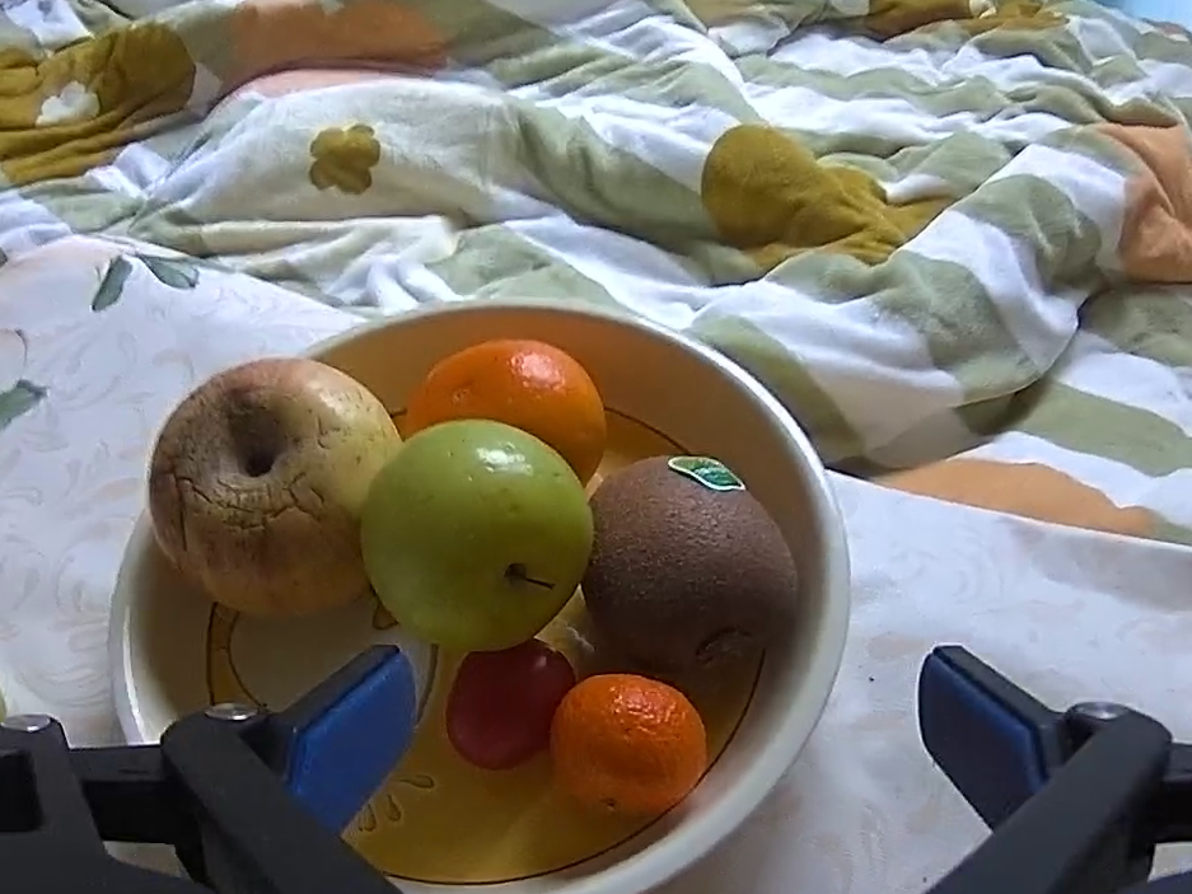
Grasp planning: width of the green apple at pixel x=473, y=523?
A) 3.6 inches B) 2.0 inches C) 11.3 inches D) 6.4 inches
B)
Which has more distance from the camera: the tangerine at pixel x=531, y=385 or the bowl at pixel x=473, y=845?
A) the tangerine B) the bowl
A)
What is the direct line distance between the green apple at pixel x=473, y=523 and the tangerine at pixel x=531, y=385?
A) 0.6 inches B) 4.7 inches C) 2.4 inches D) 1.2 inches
C)
